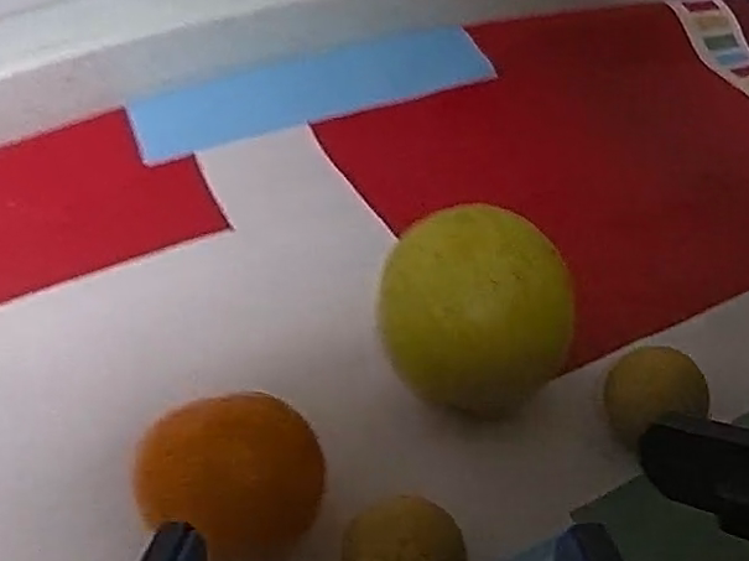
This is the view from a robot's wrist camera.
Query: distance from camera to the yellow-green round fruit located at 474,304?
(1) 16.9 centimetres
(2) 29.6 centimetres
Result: 1
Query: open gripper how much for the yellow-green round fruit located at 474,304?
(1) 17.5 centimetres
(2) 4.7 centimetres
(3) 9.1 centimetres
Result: 2
